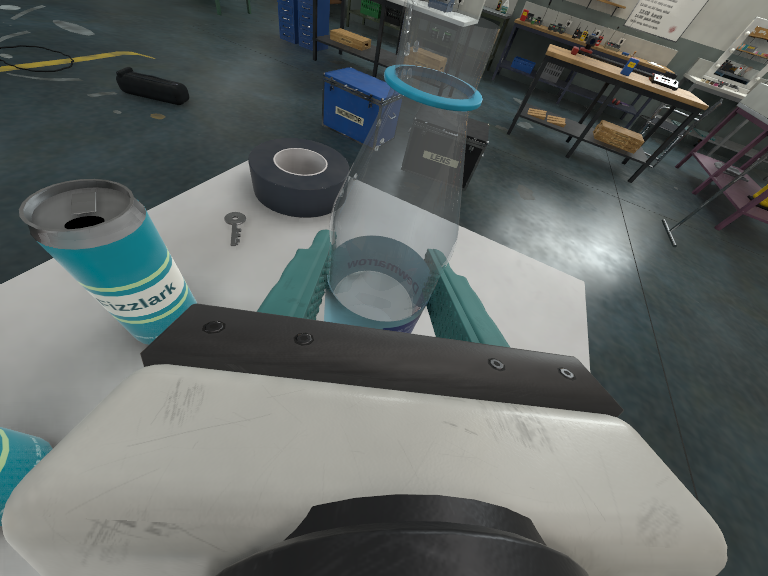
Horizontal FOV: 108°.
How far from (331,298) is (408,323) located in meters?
0.043

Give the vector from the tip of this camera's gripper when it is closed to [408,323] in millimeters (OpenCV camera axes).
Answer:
(16, 40, -36)

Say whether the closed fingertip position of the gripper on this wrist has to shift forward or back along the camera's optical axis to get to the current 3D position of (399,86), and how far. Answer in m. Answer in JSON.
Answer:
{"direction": "back", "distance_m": 0.106}

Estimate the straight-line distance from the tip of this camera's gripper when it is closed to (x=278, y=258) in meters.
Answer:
0.229

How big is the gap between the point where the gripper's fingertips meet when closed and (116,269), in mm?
178

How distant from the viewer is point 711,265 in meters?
2.600

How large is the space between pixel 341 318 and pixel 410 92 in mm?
104

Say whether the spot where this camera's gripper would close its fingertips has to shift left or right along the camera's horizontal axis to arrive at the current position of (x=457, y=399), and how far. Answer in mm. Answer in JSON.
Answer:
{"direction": "right", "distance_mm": 19}

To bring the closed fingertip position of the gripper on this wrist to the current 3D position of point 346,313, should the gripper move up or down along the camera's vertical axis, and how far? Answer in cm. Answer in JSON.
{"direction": "down", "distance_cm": 3.4}

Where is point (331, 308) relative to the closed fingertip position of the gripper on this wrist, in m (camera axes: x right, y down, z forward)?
(-0.026, 0.032, -0.032)

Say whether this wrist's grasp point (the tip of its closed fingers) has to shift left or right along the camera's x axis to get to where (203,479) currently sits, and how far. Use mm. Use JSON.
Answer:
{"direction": "left", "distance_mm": 22}

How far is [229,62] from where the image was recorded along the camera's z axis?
333.7 centimetres

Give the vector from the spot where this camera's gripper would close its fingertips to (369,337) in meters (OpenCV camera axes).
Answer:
(-0.001, 0.034, -0.111)

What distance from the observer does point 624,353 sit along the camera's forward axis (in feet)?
5.576

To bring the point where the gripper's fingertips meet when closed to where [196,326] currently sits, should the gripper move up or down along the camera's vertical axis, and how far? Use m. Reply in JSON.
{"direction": "down", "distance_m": 0.030}

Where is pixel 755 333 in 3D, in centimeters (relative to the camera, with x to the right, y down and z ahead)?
(278.2, 34.1, 208.6)

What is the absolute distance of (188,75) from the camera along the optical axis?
2893mm

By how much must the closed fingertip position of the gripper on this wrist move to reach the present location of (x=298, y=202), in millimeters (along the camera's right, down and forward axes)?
(-121, -103, 220)

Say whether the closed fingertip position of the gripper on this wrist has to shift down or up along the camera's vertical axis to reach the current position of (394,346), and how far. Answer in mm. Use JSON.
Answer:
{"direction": "down", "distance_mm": 36}
